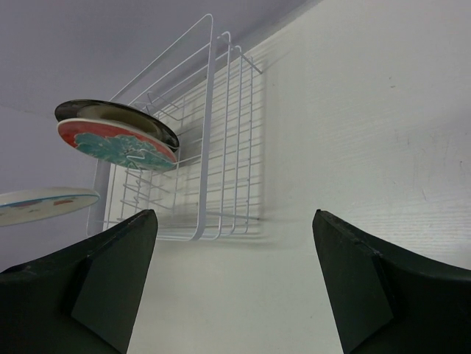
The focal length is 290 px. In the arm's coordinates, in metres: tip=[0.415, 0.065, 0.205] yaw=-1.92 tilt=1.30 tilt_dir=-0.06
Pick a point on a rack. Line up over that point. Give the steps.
Rack: pixel (216, 209)
Going straight down, the gripper lands at: (385, 242)
Gap right in the picture ≈ -0.256 m
Gap up in the picture ≈ 0.071 m
Picture right, in the arm's axes = (cos(yaw), sin(yaw)) = (cos(-1.92), sin(-1.92)) = (-0.342, -0.940)
Picture up, in the arm's axes = (-sin(yaw), cos(yaw)) = (0.940, -0.342)
Move = gap right × picture right + gap up × picture up = -0.256 × (-0.342, -0.940) + 0.071 × (0.940, -0.342) = (0.154, 0.216) m
Target = tip + move = (0.415, 0.065) + (0.154, 0.216) = (0.569, 0.281) m
Length of the move = √(0.154² + 0.216²) = 0.265 m
Lined up already (within 0.02 m)? 0.265 ≥ 0.02, so no
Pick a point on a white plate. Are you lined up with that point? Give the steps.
White plate: pixel (22, 206)
Going straight down, the gripper lands at: (385, 242)
Gap right in the picture ≈ -0.369 m
Gap up in the picture ≈ 0.056 m
Picture right, in the arm's axes = (cos(yaw), sin(yaw)) = (cos(-1.92), sin(-1.92)) = (-0.342, -0.940)
Picture up, in the arm's axes = (-sin(yaw), cos(yaw)) = (0.940, -0.342)
Move = gap right × picture right + gap up × picture up = -0.369 × (-0.342, -0.940) + 0.056 × (0.940, -0.342) = (0.179, 0.328) m
Target = tip + move = (0.415, 0.065) + (0.179, 0.328) = (0.594, 0.393) m
Length of the move = √(0.179² + 0.328²) = 0.374 m
Lined up (within 0.02 m)? 0.374 ≥ 0.02, so no
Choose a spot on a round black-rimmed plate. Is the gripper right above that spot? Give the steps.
Round black-rimmed plate: pixel (69, 110)
Going straight down, the gripper lands at: (385, 242)
Gap right in the picture ≈ -0.370 m
Gap up in the picture ≈ 0.219 m
Picture right, in the arm's axes = (cos(yaw), sin(yaw)) = (cos(-1.92), sin(-1.92)) = (-0.342, -0.940)
Picture up, in the arm's axes = (-sin(yaw), cos(yaw)) = (0.940, -0.342)
Move = gap right × picture right + gap up × picture up = -0.370 × (-0.342, -0.940) + 0.219 × (0.940, -0.342) = (0.332, 0.273) m
Target = tip + move = (0.415, 0.065) + (0.332, 0.273) = (0.747, 0.338) m
Length of the move = √(0.332² + 0.273²) = 0.430 m
Lined up (within 0.02 m)? 0.430 ≥ 0.02, so no
